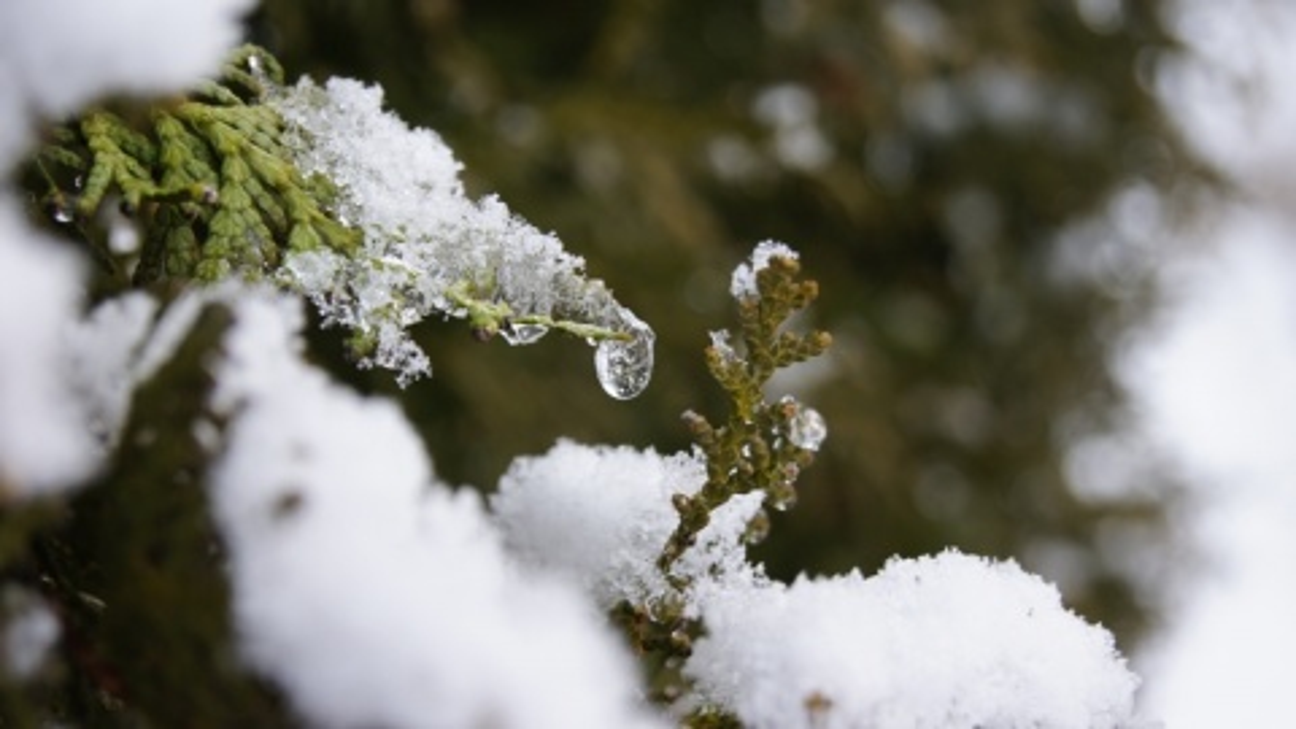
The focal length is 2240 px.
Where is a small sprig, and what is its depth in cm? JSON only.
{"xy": [751, 417], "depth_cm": 14.3}
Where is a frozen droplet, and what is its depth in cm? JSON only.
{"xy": [627, 360], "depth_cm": 15.6}
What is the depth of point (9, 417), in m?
0.120
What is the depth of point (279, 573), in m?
0.120
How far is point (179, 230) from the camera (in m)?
0.150
